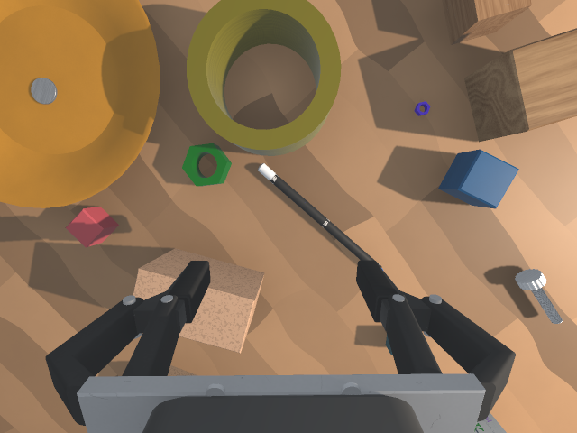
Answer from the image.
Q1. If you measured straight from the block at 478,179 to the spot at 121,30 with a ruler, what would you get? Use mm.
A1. Estimated: 294 mm.

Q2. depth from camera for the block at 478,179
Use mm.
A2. I'd estimate 212 mm.

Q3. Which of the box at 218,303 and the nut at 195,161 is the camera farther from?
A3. the nut

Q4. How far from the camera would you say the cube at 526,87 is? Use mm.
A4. The depth is 185 mm.

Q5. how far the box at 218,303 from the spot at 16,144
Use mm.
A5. Looks like 225 mm.

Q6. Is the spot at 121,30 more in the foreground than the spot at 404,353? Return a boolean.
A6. False

